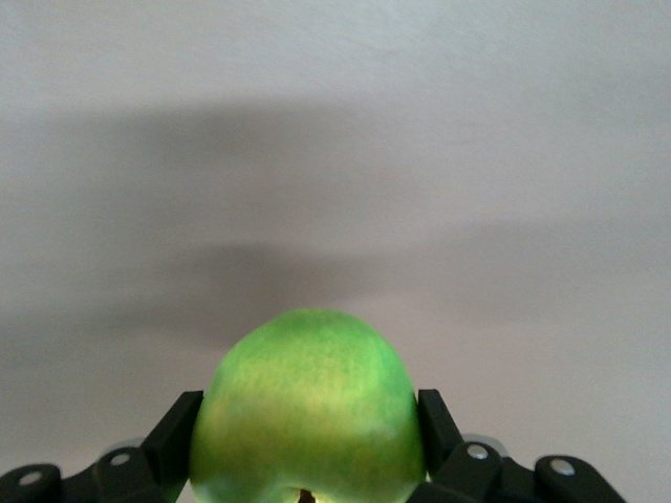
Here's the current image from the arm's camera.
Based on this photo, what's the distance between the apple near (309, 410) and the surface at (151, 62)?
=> 0.212 m
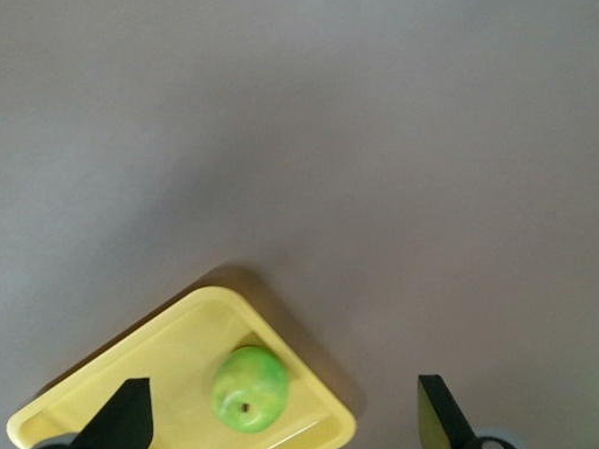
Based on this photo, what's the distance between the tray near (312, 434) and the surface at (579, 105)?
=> 0.467 m
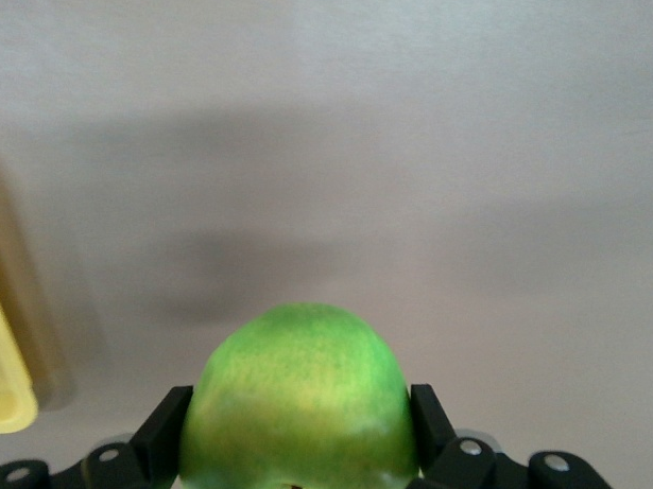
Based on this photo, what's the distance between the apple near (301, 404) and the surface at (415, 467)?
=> 0.045 m
